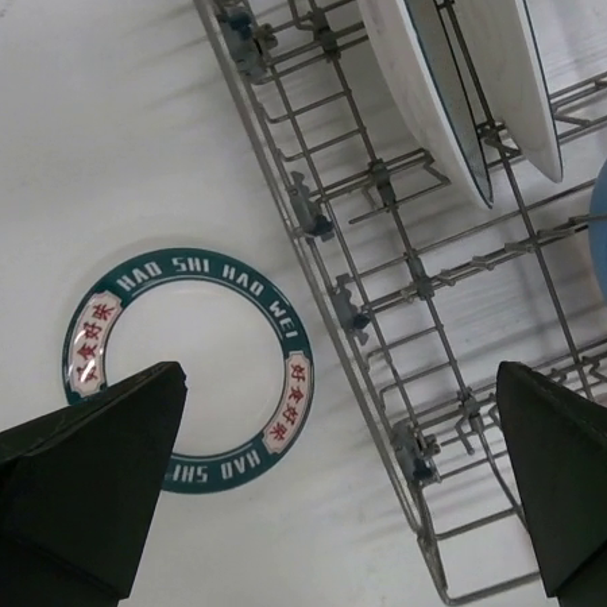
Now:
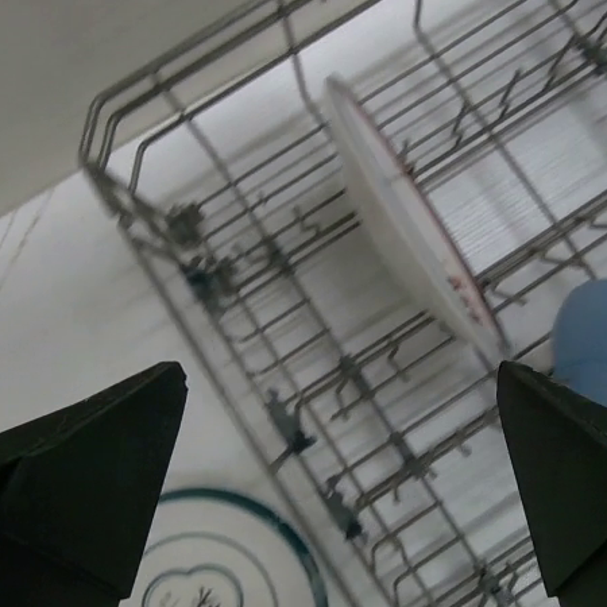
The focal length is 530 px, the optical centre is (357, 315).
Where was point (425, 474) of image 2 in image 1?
[431, 296]
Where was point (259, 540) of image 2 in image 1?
[257, 327]
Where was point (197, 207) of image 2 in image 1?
out of view
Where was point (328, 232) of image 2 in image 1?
hidden
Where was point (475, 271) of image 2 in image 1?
[531, 98]
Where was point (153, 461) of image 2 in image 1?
on the gripper
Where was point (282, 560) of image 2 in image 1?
[276, 350]
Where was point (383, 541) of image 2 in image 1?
[378, 352]
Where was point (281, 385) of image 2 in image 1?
[306, 175]
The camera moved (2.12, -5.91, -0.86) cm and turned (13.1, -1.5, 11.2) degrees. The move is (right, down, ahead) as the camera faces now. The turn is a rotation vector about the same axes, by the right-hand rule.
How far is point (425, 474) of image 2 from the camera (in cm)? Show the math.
Match in image 1: (431, 296)
Lens distortion: small
Without the rotation = (431, 296) rotated by (-13.1, 1.5, -11.2) degrees = (453, 402)
Shift in y = 402 − 474 = -72 px
Pixels from centre = 402 − 315 = 87 px
Depth = (focal length × move down − pixels from centre × move ahead) / shift = (530 × (-5.91) − 87 × (-0.86)) / (-72) = (-3132.3 − (-74.82)) / (-72) = -3057.48 / (-72) = 42.5 cm
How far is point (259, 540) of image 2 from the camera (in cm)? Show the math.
Match in image 1: (257, 327)
Lens distortion: small
Without the rotation = (257, 327) rotated by (-13.1, 1.5, -11.2) degrees = (284, 469)
Shift in y = 469 − 540 = -71 px
Pixels from centre = 469 − 315 = 154 px
Depth = (focal length × move down − pixels from centre × move ahead) / shift = (530 × (-5.91) − 154 × (-0.86)) / (-71) = (-3132.3 − (-132.44)) / (-71) = -2999.86 / (-71) = 42.3 cm
